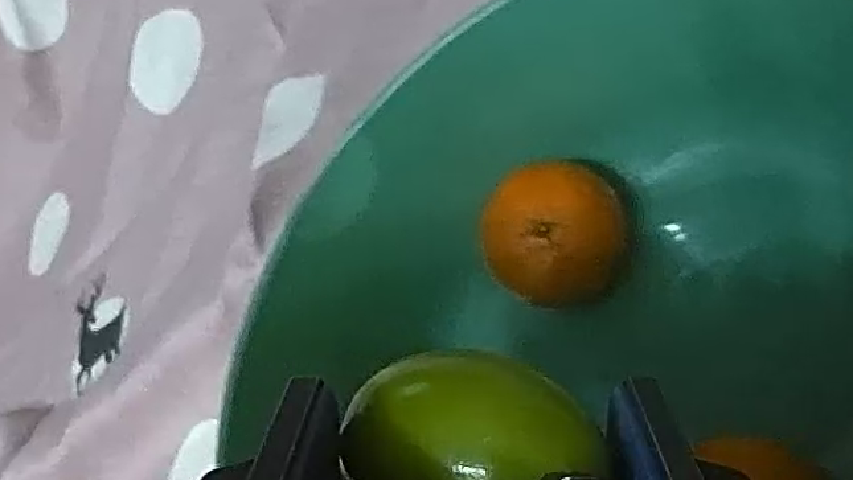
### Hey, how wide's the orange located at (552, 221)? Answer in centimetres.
4

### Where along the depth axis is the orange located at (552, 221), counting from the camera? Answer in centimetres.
23

